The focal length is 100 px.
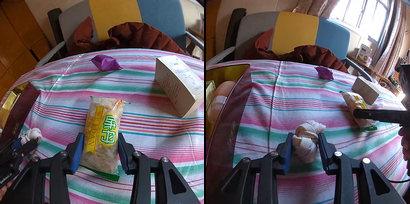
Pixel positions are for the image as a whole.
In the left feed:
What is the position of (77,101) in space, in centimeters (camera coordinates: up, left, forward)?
(0.0, 4.8, 18.4)

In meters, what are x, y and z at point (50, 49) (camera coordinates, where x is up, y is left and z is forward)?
(0.814, 0.767, 1.142)

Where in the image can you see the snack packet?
(103, 133)

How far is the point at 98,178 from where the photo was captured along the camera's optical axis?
9.5cm

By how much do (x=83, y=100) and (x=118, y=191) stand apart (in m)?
0.163

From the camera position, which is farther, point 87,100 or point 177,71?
point 87,100

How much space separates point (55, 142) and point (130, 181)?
130 millimetres

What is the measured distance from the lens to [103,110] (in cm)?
11.6

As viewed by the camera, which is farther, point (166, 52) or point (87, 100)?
point (166, 52)

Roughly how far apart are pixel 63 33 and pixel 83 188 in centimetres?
111.3

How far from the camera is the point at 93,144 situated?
98 mm

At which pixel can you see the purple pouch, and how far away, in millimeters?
(106, 63), 187 millimeters

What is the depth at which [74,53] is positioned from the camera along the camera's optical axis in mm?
597

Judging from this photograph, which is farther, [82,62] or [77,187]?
[82,62]

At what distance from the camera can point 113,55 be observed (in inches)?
10.16

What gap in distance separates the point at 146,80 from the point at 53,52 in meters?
0.873

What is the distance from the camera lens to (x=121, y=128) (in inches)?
5.20

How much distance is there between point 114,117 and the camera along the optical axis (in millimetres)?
110

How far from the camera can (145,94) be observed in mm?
155

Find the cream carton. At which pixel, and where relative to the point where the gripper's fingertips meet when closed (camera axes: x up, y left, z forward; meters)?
(180, 84), offset (0.072, -0.108, -0.029)
